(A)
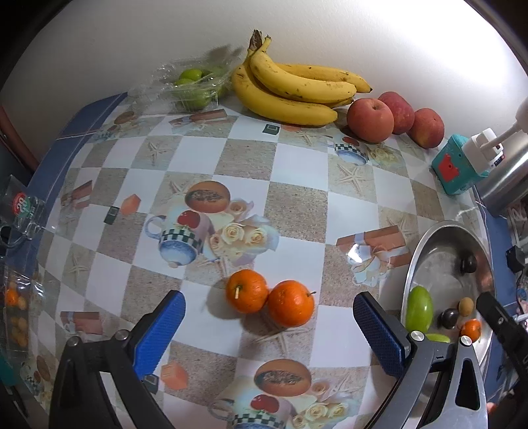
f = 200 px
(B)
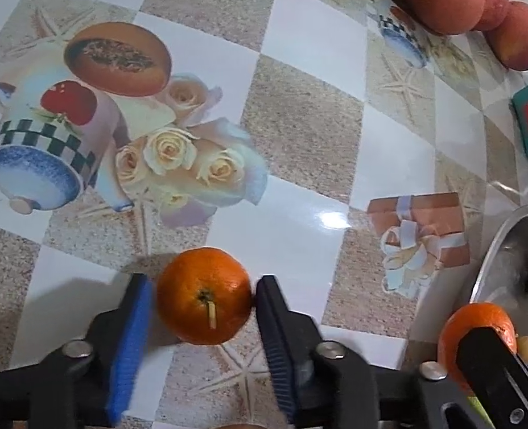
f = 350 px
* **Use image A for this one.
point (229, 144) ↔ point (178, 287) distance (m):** 0.183
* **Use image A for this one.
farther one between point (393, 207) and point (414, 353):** point (393, 207)
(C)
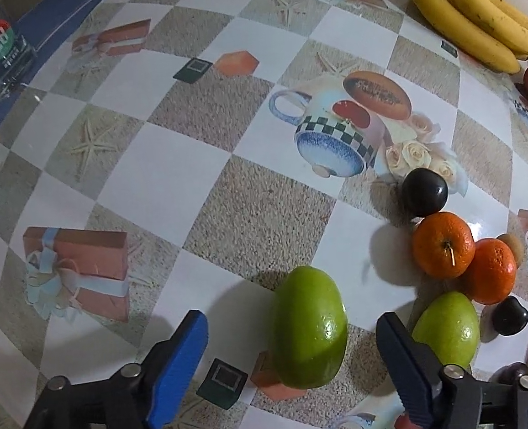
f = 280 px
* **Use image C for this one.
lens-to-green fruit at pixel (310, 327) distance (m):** 0.105
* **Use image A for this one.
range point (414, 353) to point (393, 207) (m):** 0.210
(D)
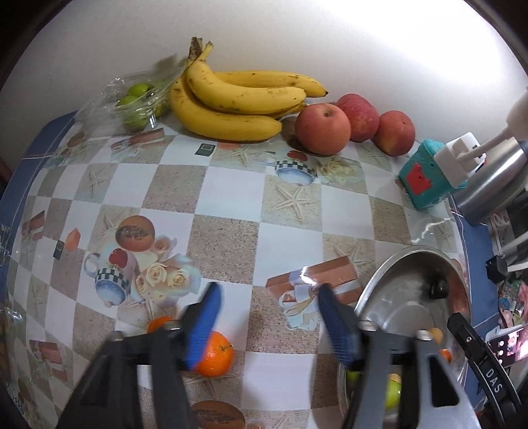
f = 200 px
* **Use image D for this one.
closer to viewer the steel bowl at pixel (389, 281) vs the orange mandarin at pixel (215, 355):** orange mandarin
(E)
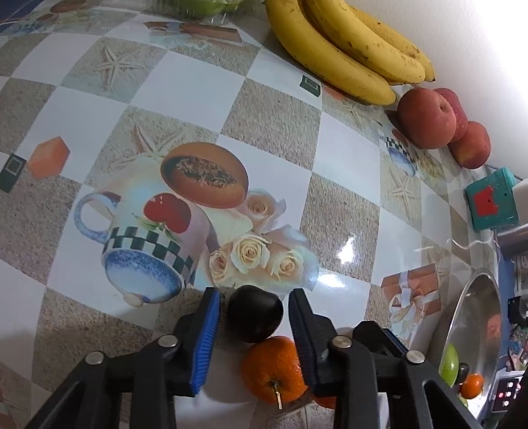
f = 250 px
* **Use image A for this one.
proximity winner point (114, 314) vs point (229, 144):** point (114, 314)
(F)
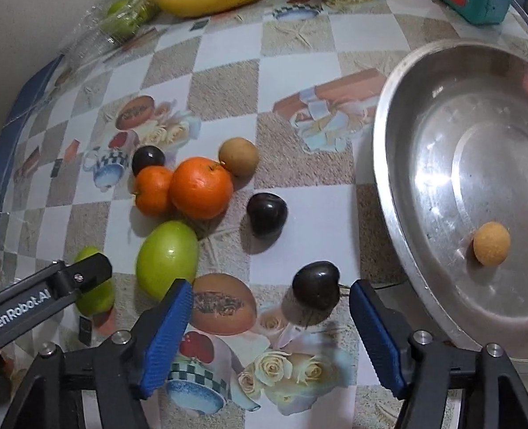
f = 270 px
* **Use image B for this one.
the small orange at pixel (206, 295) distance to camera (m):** 0.116
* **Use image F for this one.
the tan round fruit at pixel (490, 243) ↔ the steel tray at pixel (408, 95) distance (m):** 0.105
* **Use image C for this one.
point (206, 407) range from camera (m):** 0.121
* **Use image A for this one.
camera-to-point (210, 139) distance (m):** 0.245
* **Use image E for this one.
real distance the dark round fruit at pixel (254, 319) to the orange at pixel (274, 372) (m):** 0.028
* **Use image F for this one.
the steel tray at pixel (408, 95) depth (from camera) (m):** 0.145
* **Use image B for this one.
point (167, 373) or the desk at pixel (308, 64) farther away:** desk at pixel (308, 64)
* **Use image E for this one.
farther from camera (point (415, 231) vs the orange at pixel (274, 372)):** point (415, 231)
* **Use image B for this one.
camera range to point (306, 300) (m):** 0.164
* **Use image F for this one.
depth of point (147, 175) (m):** 0.169
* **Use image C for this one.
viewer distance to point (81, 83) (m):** 0.183
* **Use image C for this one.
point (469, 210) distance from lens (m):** 0.155
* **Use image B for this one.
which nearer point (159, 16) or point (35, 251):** point (35, 251)
